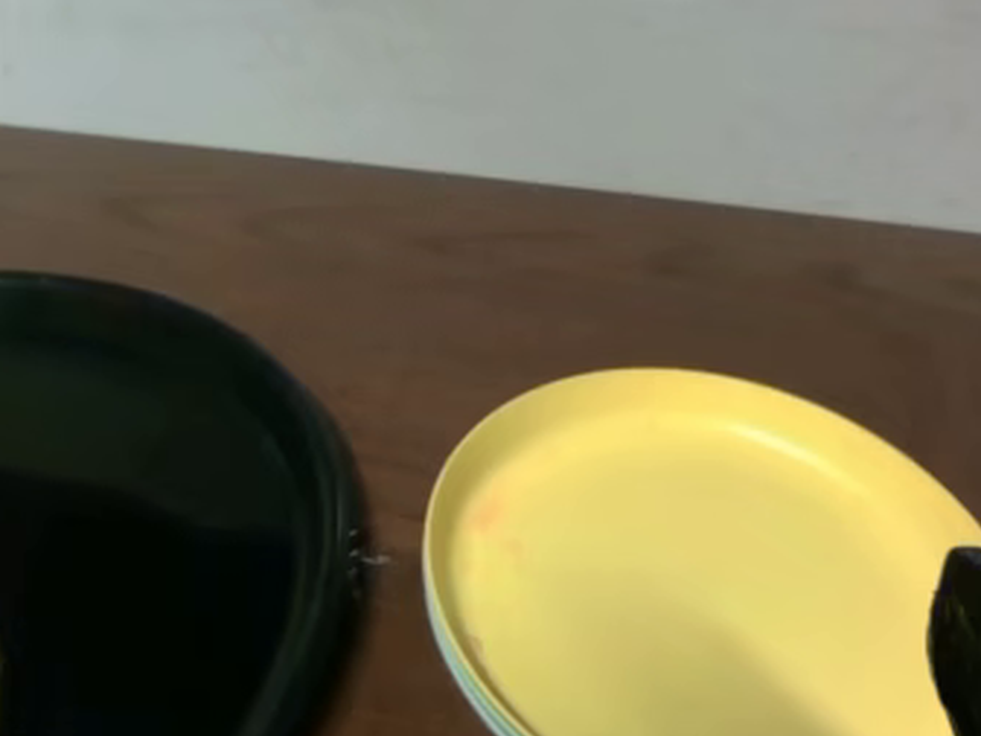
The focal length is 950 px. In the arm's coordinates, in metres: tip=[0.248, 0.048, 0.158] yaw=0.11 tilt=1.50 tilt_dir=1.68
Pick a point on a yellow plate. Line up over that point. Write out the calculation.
Yellow plate: pixel (708, 580)
Going straight down, the gripper lands: below the picture
Offset right in the picture ≈ 0.096 m
Offset up in the picture ≈ 0.169 m
Picture right, in the arm's axes = (cos(yaw), sin(yaw)) = (cos(0.11), sin(0.11)) = (0.994, 0.110)
Picture up, in the arm's axes = (-sin(yaw), cos(yaw)) = (-0.110, 0.994)
Move = offset right * picture right + offset up * picture up = 0.096 * (0.994, 0.110) + 0.169 * (-0.110, 0.994) = (0.077, 0.179) m
Goal = tip + move = (0.248, 0.048) + (0.077, 0.179) = (0.325, 0.227) m
Length of the move = sqrt(0.077^2 + 0.179^2) = 0.195 m
Already lined up (within 0.02 m)? 0.195 >= 0.02, so no
